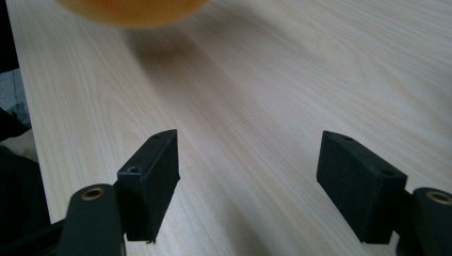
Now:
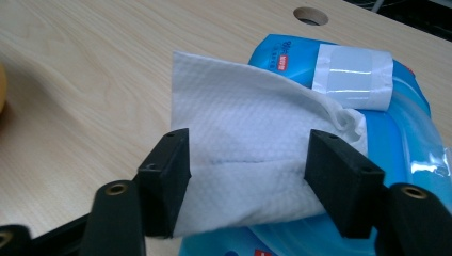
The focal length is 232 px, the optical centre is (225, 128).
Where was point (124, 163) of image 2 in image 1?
[358, 116]
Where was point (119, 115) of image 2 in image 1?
[338, 66]
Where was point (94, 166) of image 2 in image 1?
[325, 115]
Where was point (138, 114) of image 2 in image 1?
[359, 66]
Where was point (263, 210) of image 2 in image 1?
out of view
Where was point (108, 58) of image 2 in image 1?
[307, 9]
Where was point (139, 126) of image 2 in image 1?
[364, 79]
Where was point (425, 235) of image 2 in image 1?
on the gripper
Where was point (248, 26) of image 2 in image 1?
out of view
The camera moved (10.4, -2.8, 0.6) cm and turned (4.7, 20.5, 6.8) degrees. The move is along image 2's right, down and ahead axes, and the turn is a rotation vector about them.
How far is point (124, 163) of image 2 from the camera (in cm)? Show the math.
Same point in image 1: (358, 116)
Lens distortion: small
With the camera's turn undone = (358, 116) rotated by (-4.7, -20.5, -6.8) degrees = (262, 126)
Parallax in x = 262 - 124 = 138 px
Pixels from centre = 262 - 225 = 37 px
Depth = (focal length * move right - pixels from centre * move ahead) / parallax = (232 * 10.4 - 37 * 0.6) / 138 = (2412.8 - 22.2) / 138 = 2390.6 / 138 = 17.3 cm
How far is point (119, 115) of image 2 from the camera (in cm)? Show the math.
Same point in image 1: (338, 66)
Lens distortion: small
With the camera's turn undone = (338, 66) rotated by (-4.7, -20.5, -6.8) degrees = (240, 84)
Parallax in x = 240 - 119 = 121 px
Pixels from centre = 240 - 225 = 15 px
Depth = (focal length * move right - pixels from centre * move ahead) / parallax = (232 * 10.4 - 15 * 0.6) / 121 = (2412.8 - 9) / 121 = 2403.8 / 121 = 19.9 cm
